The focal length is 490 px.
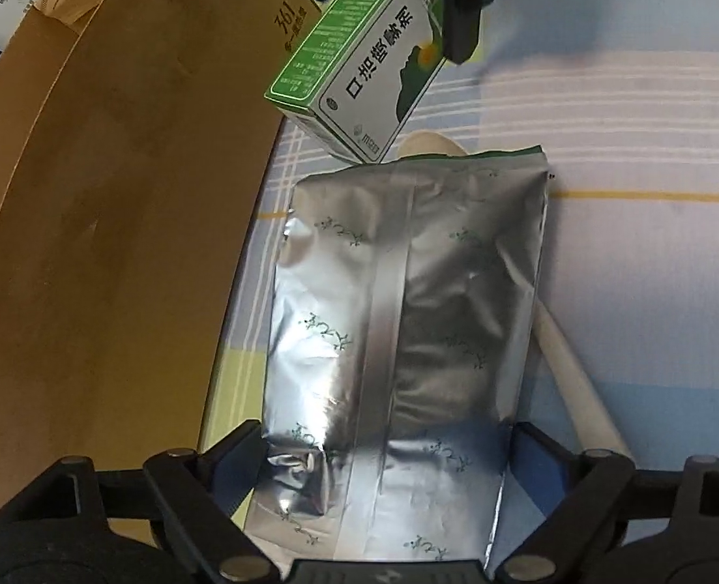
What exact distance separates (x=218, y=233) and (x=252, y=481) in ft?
0.392

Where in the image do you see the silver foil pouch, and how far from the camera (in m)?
[408, 312], 0.112 m

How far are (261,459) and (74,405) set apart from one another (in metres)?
0.081

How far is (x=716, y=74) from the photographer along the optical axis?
142 millimetres

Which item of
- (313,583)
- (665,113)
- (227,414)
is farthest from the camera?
(227,414)

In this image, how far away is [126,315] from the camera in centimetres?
16.4

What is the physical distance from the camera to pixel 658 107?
0.501 ft

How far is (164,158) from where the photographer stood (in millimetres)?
171

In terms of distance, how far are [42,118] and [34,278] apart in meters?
0.051

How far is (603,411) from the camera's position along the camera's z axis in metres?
0.128

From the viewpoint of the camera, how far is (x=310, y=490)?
4.29 inches

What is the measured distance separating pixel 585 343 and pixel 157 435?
0.536 feet

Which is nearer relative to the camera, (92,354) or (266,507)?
(266,507)

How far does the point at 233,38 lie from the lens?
19.0cm

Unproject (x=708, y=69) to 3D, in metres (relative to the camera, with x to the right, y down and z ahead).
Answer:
(0.139, -0.093, 0.145)

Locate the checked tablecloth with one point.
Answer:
(690,285)

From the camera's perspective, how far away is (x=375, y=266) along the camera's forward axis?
116mm

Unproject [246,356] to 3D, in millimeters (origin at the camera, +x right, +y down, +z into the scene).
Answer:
(-51, 28, 213)

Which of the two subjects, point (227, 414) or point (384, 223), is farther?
point (227, 414)

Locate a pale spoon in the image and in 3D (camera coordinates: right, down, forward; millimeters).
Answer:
(577, 397), at (64, 31, 132)
